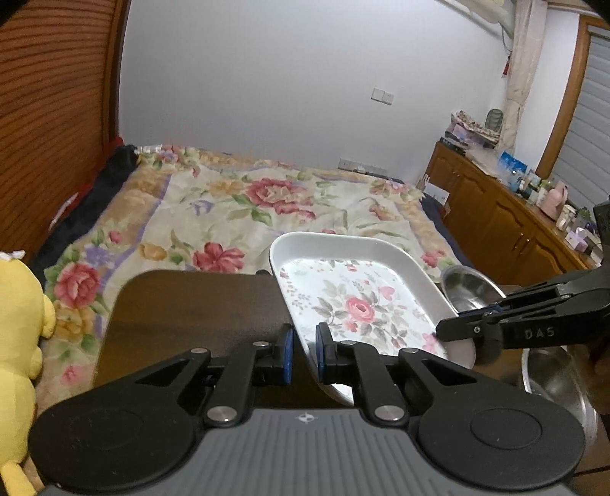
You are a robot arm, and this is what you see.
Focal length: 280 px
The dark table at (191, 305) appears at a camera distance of 0.261 m.
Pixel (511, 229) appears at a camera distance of 1.285 m.
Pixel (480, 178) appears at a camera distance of 1.528 m.
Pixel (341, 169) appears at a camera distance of 2.055 m.
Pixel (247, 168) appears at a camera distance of 1.139 m.
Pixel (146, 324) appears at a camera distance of 0.230 m.
